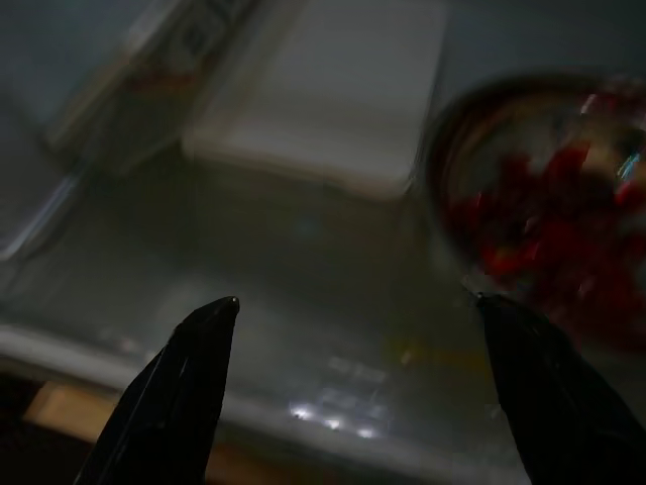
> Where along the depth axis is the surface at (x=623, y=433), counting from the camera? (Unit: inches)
Approximately 2.5 in.
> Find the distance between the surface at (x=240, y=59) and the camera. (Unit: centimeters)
Somewhere near 34.9 cm.
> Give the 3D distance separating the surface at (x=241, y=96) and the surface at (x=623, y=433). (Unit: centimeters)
Estimated: 31.3 cm.
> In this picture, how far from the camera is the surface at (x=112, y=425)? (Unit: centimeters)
Estimated at 6.8 cm.
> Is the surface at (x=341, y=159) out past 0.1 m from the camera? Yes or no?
yes
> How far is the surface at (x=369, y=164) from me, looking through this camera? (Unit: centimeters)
Roughly 26.0 cm.
